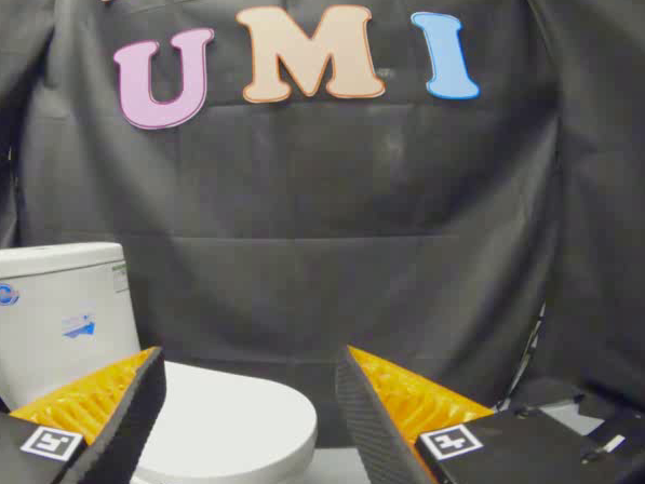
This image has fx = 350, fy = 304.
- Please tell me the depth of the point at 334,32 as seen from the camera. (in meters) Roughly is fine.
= 0.75
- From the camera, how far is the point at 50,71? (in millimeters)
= 761
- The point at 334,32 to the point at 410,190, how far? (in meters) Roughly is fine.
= 0.50
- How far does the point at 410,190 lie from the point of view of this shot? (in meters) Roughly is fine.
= 0.85
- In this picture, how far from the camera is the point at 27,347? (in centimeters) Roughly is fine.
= 42
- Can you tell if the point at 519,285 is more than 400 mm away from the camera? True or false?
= True.
